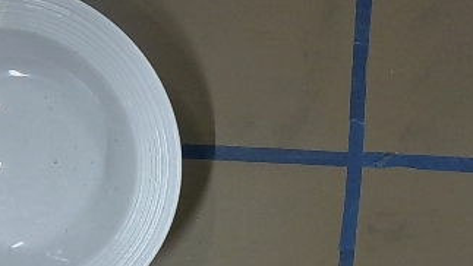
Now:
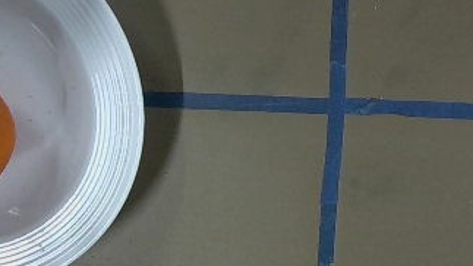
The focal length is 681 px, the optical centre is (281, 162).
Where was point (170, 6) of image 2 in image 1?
[206, 68]
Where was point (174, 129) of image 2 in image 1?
[206, 179]
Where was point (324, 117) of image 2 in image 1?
[343, 169]
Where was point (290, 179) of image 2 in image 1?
[312, 225]
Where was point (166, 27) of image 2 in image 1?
[201, 86]
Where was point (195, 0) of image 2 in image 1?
[228, 63]
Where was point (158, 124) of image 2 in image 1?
[192, 175]
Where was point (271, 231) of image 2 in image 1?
out of view
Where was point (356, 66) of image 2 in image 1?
[373, 123]
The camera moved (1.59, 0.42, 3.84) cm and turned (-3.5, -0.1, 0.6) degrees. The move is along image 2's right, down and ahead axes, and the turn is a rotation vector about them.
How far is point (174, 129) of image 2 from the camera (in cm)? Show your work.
In image 1: (206, 179)
Lens distortion: small
Corrected for the turn = (206, 179) rotated by (3.5, 0.1, -0.6) degrees = (207, 138)
Shift in x = 207 - 174 = 33 px
Pixels from centre = 207 - 281 = -74 px
Depth = (focal length × move right - pixels from centre × move ahead) / shift = (681 × 1.59 - (-74) × 3.84) / 33 = (1082.79 - (-284.16)) / 33 = 1366.95 / 33 = 41.4 cm
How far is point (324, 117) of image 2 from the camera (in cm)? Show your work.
In image 1: (343, 169)
Lens distortion: small
Corrected for the turn = (343, 169) rotated by (3.5, 0.1, -0.6) degrees = (344, 127)
Shift in x = 344 - 324 = 20 px
Pixels from centre = 344 - 281 = 63 px
Depth = (focal length × move right - pixels from centre × move ahead) / shift = (681 × 1.59 - 63 × 3.84) / 20 = (1082.79 - 241.92) / 20 = 840.87 / 20 = 42.0 cm
